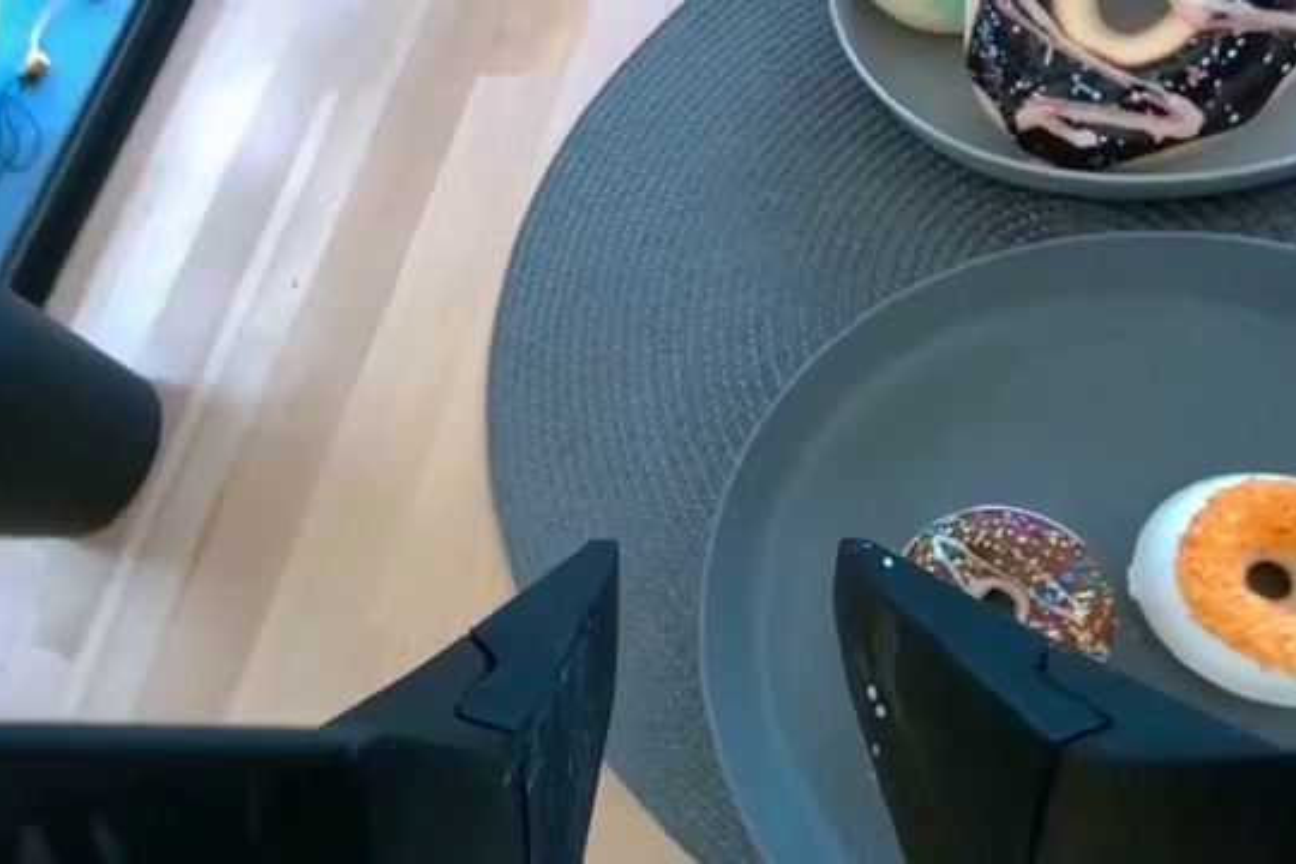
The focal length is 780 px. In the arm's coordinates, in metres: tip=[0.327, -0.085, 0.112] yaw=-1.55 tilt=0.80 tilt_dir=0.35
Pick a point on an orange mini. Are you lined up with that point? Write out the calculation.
Orange mini: at (1275, 565)
Going straight down, the gripper lands at: (804, 666)
Offset right in the image ≈ 0.105 m
Offset up in the image ≈ 0.016 m
Image right, in the arm's axes = (cos(yaw), sin(yaw)) = (cos(-1.55), sin(-1.55)) = (0.021, -1.000)
Image up, in the arm's axes = (-sin(yaw), cos(yaw)) = (1.000, 0.021)
Move = offset right × image right + offset up × image up = 0.105 × (0.021, -1.000) + 0.016 × (1.000, 0.021) = (0.018, -0.105) m
Goal = tip + move = (0.327, -0.085) + (0.018, -0.105) = (0.345, -0.190) m
Distance to move = √(0.018² + (-0.105)²) = 0.107 m
Lined up (within 0.02 m)? 0.107 ≥ 0.02, so no
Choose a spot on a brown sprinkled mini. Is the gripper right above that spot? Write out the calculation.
Brown sprinkled mini: at (1018, 577)
Going straight down, the gripper lands at: (804, 666)
Offset right in the image ≈ 0.053 m
Offset up in the image ≈ 0.016 m
Image right, in the arm's axes = (cos(yaw), sin(yaw)) = (cos(-1.55), sin(-1.55)) = (0.021, -1.000)
Image up, in the arm's axes = (-sin(yaw), cos(yaw)) = (1.000, 0.021)
Move = offset right × image right + offset up × image up = 0.053 × (0.021, -1.000) + 0.016 × (1.000, 0.021) = (0.017, -0.053) m
Goal = tip + move = (0.327, -0.085) + (0.017, -0.053) = (0.344, -0.138) m
Distance to move = √(0.017² + (-0.053)²) = 0.056 m
Lined up (within 0.02 m)? 0.056 ≥ 0.02, so no
